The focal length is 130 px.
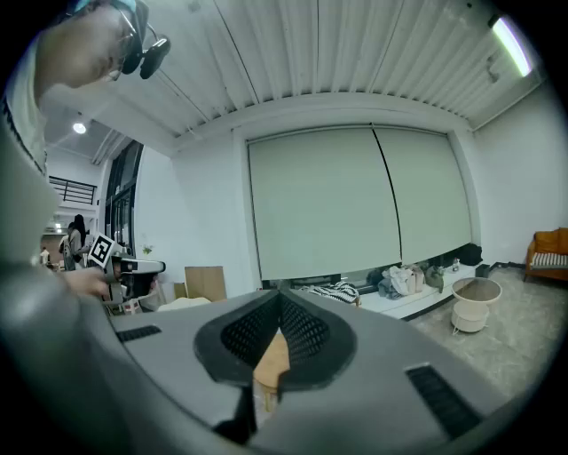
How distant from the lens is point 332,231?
1.488 m

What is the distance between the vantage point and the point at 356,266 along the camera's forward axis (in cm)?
142.6

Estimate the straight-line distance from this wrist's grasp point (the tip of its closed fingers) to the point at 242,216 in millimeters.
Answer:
1402

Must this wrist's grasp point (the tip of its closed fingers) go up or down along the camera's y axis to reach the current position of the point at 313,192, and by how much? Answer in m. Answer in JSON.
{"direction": "up", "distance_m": 0.436}

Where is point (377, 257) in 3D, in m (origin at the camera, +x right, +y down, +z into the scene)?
(1.153, 0.391, 1.391)

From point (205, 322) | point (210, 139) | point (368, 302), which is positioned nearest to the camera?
point (205, 322)

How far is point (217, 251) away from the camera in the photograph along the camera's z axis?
1480mm

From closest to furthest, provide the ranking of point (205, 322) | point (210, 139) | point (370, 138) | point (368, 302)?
point (205, 322), point (368, 302), point (370, 138), point (210, 139)

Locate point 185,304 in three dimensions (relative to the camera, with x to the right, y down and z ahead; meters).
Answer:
(-1.119, 0.932, 1.238)

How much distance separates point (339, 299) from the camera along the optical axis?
3.081 ft

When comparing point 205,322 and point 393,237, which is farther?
point 393,237

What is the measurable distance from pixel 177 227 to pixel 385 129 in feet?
10.839

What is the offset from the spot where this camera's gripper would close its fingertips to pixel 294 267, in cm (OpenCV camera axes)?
(15.4, 45.6, 142.6)

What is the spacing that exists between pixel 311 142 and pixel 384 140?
1074 millimetres

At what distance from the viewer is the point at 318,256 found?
4.915 ft

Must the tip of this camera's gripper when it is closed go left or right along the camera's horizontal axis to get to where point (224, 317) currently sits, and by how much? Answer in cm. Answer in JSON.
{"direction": "left", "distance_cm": 2.1}

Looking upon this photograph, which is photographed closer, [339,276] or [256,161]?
[339,276]

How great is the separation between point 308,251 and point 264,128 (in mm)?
1673

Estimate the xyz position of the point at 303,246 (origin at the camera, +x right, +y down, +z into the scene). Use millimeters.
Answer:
(258, 254, 1529)

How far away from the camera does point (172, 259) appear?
158.8 centimetres

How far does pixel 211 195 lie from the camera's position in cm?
153.4

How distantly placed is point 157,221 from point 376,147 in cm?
341.0

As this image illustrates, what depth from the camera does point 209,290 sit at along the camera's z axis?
4.727 ft

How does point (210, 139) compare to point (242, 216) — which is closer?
point (242, 216)

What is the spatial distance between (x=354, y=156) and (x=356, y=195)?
0.524 meters

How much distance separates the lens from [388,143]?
4.645 feet

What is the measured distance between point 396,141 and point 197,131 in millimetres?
2877
